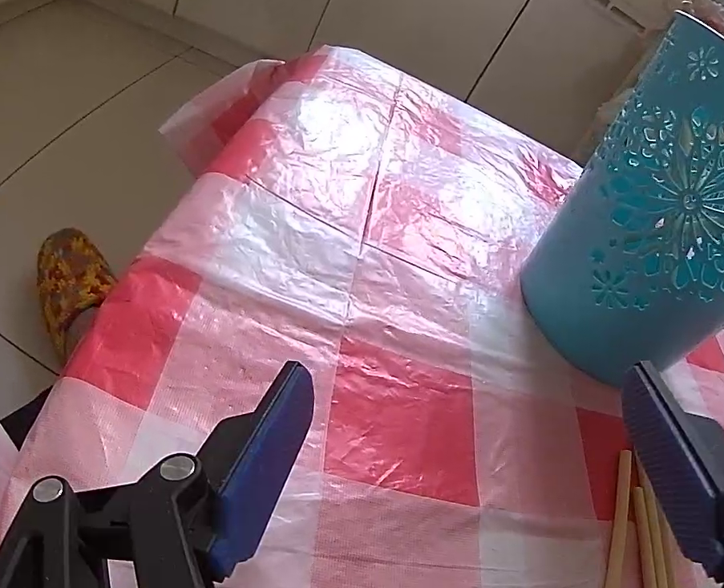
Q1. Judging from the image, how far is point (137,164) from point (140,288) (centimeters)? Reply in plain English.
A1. Between point (137,164) and point (140,288), the distance is 74.7 cm.

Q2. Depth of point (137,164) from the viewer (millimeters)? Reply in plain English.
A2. Relative to the camera, point (137,164) sits at a depth of 794 mm.

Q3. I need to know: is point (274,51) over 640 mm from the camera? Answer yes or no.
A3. Yes.

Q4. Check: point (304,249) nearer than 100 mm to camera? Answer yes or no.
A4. No.

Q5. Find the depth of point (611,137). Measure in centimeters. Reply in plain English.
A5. Measured from the camera, point (611,137) is 19.6 cm away.

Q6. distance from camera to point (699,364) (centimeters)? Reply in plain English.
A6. Measured from the camera, point (699,364) is 26.8 cm away.

